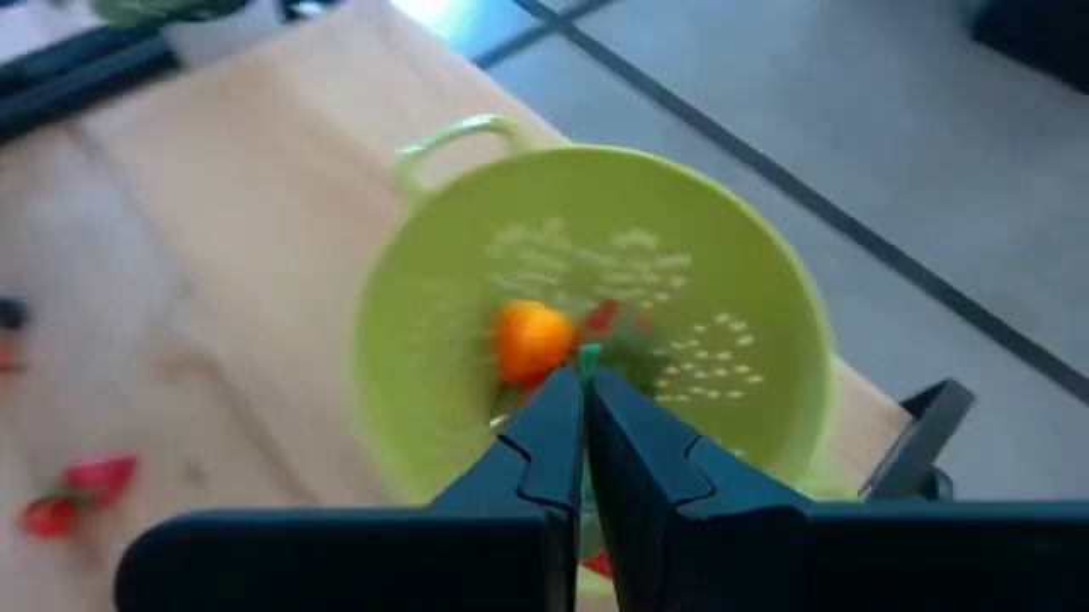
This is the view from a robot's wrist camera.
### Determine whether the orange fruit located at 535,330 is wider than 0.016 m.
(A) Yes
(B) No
(A) Yes

